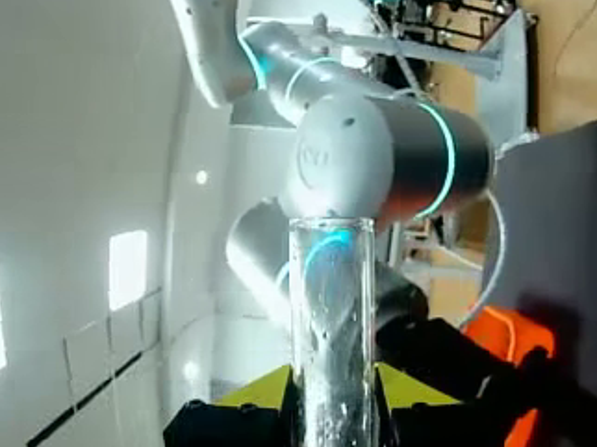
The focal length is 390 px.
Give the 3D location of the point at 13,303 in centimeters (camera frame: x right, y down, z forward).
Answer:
(-155.8, 42.8, 170.3)

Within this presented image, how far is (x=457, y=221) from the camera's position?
210.7 cm

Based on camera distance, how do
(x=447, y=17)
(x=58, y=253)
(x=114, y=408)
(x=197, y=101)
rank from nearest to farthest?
(x=58, y=253), (x=114, y=408), (x=447, y=17), (x=197, y=101)

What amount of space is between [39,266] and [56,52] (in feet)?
4.016

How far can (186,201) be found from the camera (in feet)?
13.313

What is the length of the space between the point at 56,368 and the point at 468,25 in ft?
13.201

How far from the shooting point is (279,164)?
519.0 cm

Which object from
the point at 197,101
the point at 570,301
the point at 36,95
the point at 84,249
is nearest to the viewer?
the point at 570,301

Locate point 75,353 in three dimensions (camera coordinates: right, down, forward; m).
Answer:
(-1.554, 0.885, 2.300)

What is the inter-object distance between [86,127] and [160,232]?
1.618m

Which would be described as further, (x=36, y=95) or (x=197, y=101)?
(x=197, y=101)

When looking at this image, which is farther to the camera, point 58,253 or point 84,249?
point 84,249

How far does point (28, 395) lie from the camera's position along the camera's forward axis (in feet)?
5.768

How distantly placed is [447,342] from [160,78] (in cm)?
355.1

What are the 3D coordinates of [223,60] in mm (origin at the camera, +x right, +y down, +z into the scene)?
(-114, -240, 541)

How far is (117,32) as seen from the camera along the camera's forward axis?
2.363 m

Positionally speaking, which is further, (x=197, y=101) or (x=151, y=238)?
(x=197, y=101)

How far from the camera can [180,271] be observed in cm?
410.4

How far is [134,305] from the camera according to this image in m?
3.241

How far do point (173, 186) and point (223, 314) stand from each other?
2269 mm

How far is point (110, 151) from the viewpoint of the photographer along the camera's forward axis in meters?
2.613

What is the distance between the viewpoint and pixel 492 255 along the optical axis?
1.940ft

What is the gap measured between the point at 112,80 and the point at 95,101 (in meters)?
0.248
